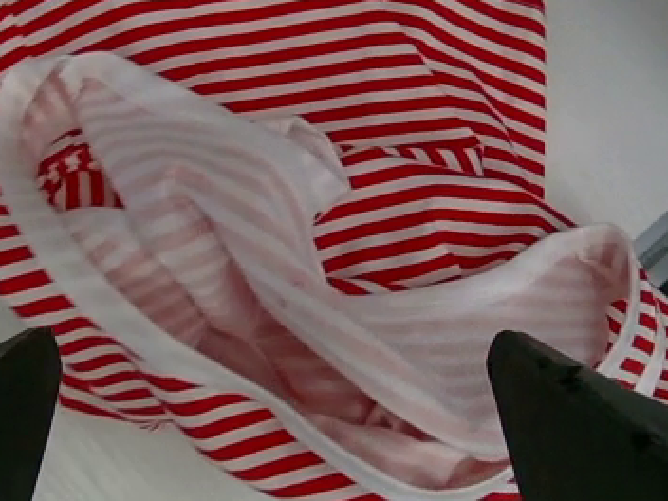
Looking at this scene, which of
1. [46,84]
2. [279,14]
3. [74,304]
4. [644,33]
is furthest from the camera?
[644,33]

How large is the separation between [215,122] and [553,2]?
198 millimetres

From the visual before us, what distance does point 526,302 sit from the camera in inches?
11.17

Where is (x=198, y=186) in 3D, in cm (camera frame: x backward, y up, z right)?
(-21.4, 1.9, -4.0)

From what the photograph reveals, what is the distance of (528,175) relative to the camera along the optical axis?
339 mm

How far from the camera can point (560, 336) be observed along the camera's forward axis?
28.6 centimetres

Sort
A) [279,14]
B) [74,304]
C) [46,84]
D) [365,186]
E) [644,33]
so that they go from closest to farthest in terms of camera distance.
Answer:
1. [74,304]
2. [46,84]
3. [365,186]
4. [279,14]
5. [644,33]

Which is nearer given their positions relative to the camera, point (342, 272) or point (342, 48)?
point (342, 272)

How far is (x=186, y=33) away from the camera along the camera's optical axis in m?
0.299

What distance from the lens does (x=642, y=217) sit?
34.9 cm

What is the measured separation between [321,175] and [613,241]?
0.121 metres

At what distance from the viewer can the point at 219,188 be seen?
0.707 ft

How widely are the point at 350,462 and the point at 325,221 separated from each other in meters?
0.091

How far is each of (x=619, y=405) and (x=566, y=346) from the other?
0.602 ft

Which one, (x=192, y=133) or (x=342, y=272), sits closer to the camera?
(x=192, y=133)

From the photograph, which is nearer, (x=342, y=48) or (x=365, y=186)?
(x=365, y=186)

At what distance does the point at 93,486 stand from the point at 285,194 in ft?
0.518

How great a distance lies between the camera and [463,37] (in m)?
0.335

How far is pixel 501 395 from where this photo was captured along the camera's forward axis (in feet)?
0.498

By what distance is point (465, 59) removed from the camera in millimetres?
338

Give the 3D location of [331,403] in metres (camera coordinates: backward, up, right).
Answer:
(-0.250, -0.052, -0.001)

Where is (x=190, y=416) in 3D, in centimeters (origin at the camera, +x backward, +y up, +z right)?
(-23.6, -5.4, -4.6)

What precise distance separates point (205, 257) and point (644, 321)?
0.171 meters
